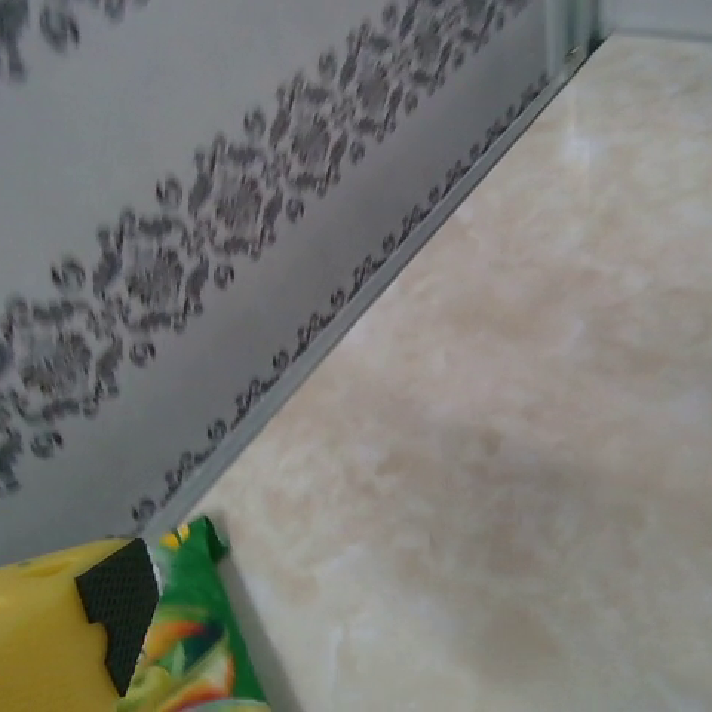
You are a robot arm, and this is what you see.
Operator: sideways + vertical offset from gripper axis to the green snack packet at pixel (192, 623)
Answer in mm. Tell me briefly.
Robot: Move the gripper 94 millimeters left and 116 millimeters down.
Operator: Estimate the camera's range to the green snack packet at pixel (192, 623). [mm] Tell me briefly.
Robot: About 222 millimeters.
